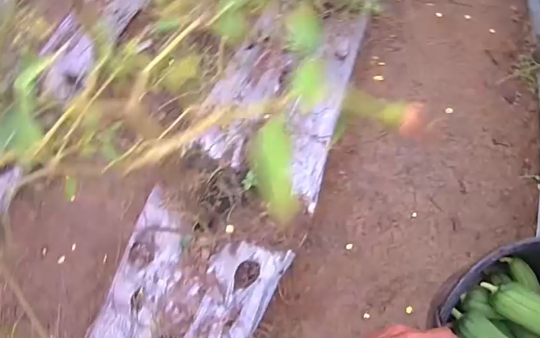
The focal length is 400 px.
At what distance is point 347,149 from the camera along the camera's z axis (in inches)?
64.05

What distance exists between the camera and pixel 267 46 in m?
1.794

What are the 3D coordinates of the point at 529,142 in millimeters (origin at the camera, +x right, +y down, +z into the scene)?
(1178, -93, 1519)

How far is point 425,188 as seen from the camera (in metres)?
1.576

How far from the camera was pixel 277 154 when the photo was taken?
5.059ft

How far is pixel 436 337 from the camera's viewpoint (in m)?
0.387

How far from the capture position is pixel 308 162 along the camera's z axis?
150.4cm

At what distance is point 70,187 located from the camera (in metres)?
1.631

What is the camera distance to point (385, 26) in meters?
1.880

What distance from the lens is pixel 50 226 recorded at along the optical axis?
166.6 cm
